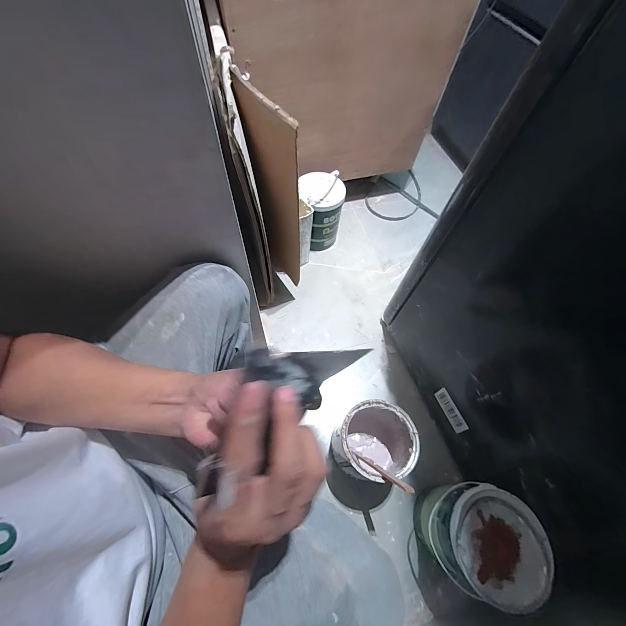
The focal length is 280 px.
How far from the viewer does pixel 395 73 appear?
0.81 m

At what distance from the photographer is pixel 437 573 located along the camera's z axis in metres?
0.64

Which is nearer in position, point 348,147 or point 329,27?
point 329,27

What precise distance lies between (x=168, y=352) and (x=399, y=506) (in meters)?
0.66

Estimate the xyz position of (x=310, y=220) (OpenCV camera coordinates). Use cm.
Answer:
(-0.7, -28.1, 85.6)

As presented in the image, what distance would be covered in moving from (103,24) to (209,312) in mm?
283

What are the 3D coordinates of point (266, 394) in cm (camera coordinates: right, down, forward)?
(-3.0, 5.2, 17.9)

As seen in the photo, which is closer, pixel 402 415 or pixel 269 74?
pixel 402 415

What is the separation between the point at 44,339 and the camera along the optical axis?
303 millimetres

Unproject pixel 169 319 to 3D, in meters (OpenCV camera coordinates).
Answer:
(-0.196, 0.008, 0.383)

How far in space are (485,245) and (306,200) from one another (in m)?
0.52

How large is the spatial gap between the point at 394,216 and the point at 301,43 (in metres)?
0.65

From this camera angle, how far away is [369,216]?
1.14m

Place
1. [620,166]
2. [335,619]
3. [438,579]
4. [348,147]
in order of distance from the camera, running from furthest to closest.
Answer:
[348,147] → [438,579] → [620,166] → [335,619]

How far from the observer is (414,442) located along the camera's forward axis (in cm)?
58.9

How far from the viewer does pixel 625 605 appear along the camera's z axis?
41.2cm

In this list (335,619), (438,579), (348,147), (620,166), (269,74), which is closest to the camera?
(335,619)

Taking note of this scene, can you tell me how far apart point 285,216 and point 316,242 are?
383mm

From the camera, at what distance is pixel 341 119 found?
2.897 ft

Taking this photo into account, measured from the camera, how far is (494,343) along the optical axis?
0.75 m

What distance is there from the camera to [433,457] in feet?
2.40

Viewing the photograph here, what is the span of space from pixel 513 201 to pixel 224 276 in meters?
0.70

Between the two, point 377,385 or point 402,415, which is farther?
point 377,385
